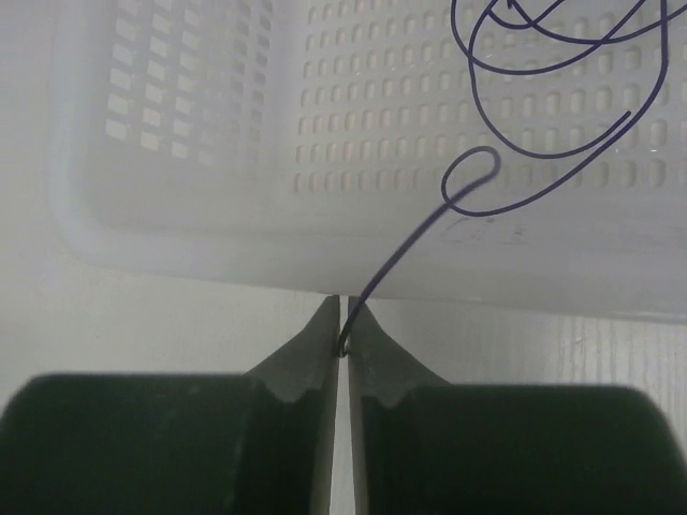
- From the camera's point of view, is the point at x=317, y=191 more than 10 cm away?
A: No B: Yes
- B
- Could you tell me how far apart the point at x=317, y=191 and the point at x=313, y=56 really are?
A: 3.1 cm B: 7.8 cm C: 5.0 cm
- B
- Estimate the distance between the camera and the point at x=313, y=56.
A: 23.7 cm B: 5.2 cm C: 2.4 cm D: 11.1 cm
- A
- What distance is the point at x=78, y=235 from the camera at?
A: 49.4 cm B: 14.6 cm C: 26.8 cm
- B
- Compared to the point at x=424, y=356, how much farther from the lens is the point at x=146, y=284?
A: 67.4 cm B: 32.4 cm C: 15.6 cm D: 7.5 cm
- D
